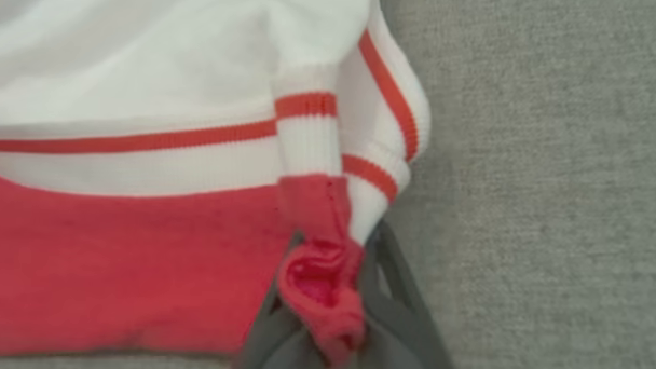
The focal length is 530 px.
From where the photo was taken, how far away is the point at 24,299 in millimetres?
128

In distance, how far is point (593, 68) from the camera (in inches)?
5.24

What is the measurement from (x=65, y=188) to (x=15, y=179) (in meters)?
0.02

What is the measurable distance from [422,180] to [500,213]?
0.02 metres

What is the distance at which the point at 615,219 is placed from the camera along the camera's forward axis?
0.11 metres

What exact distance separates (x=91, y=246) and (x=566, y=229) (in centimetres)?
11.1

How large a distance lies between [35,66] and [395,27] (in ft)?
0.34

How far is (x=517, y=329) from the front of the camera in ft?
0.34

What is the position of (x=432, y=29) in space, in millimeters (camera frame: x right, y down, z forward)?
(30, -44, 154)

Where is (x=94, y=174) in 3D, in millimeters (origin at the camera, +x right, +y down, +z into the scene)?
(-60, -3, 135)

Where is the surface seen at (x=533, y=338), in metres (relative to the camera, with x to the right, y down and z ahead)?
(0.039, 0.029, 0.102)

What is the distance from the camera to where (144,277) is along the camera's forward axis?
0.12 m

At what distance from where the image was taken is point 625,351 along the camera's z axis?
0.10 meters

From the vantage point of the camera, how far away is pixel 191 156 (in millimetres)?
126

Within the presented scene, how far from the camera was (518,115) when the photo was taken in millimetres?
130

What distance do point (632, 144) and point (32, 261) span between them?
0.15 m

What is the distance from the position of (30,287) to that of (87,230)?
0.76 inches

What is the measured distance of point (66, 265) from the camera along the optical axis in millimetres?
130
